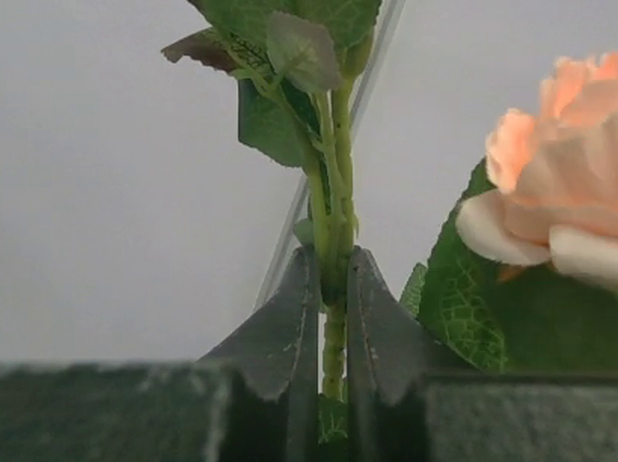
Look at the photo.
Query: From the camera's point of view, which is nearer: the spot at pixel x=299, y=351 or the spot at pixel x=59, y=20?
Result: the spot at pixel x=299, y=351
Query: In this image, which is closer: the spot at pixel x=174, y=429 or the spot at pixel x=526, y=20?
Result: the spot at pixel x=174, y=429
Query: Tell me if the spot at pixel x=279, y=5 is farther away than the spot at pixel x=91, y=289.
Result: nope
Query: the depth at the spot at pixel x=379, y=324? A rough figure will do.
Result: about 96 mm
Query: Distance from the spot at pixel x=279, y=5 to the spot at pixel x=59, y=20? A rough figure will do.
Result: about 398 mm
